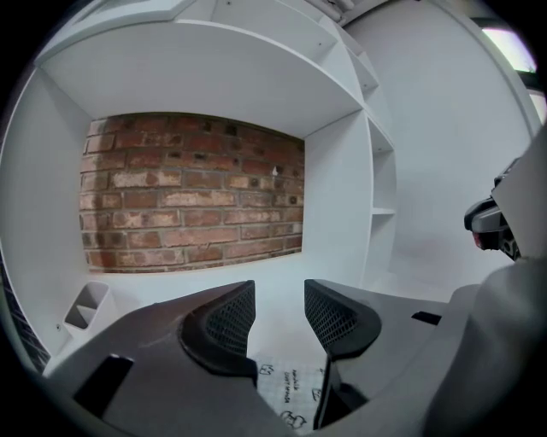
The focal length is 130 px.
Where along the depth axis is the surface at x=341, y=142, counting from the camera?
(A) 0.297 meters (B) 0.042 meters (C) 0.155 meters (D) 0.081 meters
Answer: (A)
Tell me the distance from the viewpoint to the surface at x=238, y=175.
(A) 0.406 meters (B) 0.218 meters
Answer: (A)
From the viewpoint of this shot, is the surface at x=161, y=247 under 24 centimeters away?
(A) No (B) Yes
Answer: (A)
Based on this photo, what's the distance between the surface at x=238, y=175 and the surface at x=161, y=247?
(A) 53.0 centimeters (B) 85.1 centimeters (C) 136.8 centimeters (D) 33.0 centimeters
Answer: (D)
